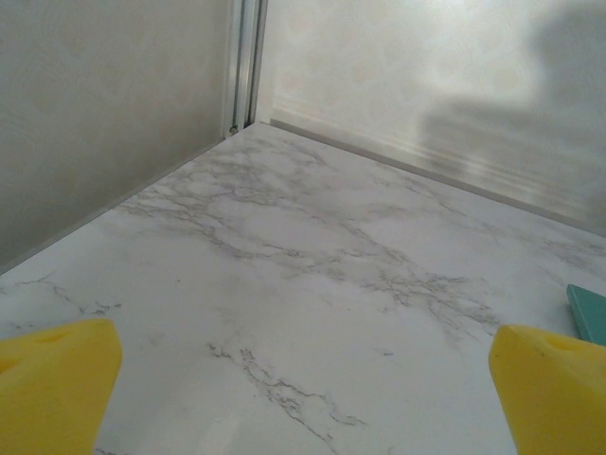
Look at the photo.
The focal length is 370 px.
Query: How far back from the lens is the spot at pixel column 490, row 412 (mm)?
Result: 214
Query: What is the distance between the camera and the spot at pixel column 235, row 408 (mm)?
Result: 193
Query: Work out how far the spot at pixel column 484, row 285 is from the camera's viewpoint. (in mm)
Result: 307
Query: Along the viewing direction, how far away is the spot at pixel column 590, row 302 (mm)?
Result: 285
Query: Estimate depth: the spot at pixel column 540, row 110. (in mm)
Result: 399
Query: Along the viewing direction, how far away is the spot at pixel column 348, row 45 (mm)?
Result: 445
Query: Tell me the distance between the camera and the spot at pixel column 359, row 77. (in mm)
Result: 459
